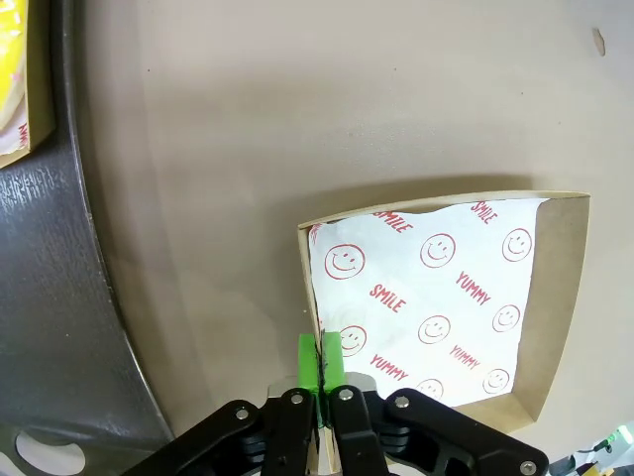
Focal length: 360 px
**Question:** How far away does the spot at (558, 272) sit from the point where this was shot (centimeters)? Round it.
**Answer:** 15 centimeters

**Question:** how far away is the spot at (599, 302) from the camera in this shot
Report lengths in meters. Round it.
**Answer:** 0.18 meters

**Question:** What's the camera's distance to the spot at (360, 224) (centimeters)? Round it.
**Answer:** 15 centimeters

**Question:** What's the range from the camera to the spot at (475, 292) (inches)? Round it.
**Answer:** 7 inches

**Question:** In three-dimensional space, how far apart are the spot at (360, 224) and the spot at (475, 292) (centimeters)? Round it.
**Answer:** 7 centimeters

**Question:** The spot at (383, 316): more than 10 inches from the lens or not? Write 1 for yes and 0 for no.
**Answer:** 0

